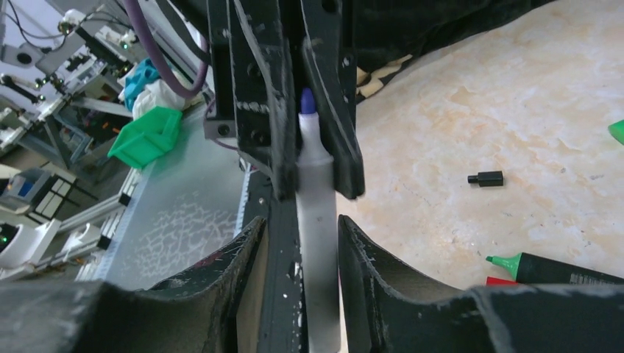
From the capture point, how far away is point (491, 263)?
29.6 centimetres

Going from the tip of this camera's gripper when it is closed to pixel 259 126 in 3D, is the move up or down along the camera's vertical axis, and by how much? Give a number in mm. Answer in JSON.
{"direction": "up", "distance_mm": 45}

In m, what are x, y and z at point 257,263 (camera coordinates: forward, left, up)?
(0.101, 0.017, -0.027)

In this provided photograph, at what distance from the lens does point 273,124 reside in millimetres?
94

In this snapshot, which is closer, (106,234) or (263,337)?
(263,337)

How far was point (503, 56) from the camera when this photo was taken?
17.11 inches

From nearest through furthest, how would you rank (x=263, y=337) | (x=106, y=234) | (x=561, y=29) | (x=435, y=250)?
(x=435, y=250)
(x=263, y=337)
(x=561, y=29)
(x=106, y=234)

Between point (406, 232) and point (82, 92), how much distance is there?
3.37 metres

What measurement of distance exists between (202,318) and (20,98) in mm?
3320

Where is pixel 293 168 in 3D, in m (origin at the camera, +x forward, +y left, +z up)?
(0.090, 0.005, 0.003)

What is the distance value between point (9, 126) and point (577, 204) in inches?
148.24

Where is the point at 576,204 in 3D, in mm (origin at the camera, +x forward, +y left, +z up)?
(288, -242, -23)

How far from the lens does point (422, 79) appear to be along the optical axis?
1.620 feet

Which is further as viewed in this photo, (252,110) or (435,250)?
(435,250)

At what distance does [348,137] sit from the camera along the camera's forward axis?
0.299ft

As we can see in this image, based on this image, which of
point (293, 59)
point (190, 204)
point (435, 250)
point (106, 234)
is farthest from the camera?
point (106, 234)

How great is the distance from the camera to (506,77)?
1.348 ft

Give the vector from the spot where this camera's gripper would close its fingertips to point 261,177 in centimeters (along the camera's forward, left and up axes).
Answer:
(40.6, 8.4, 2.3)

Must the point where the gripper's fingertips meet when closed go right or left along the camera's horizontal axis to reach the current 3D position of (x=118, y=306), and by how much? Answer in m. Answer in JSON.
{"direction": "left", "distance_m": 0.017}

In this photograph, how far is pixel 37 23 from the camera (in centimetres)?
261.0

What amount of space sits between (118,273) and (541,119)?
28.98 inches

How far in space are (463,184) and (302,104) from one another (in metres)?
0.32

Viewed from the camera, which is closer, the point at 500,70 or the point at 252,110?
the point at 252,110

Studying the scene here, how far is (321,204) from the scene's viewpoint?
3.97 inches

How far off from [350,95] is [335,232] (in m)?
0.08

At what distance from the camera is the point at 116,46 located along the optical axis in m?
1.22

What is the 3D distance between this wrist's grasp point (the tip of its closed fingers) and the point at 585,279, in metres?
0.24
